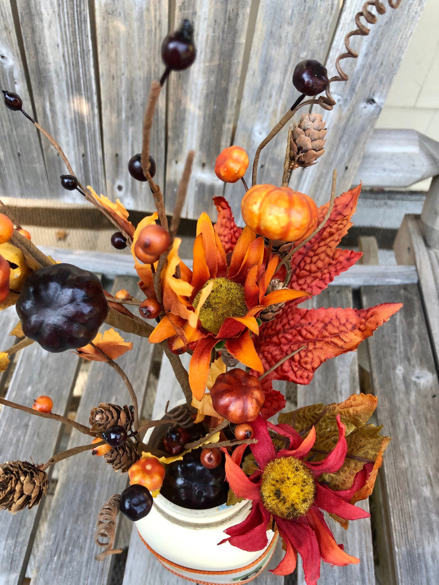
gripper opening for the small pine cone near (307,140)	19 millimeters
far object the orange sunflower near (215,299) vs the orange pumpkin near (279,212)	The orange sunflower
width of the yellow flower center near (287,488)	34 millimeters
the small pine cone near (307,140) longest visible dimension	31 millimeters
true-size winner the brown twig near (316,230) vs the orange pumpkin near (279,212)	The brown twig
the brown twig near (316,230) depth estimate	285 millimeters
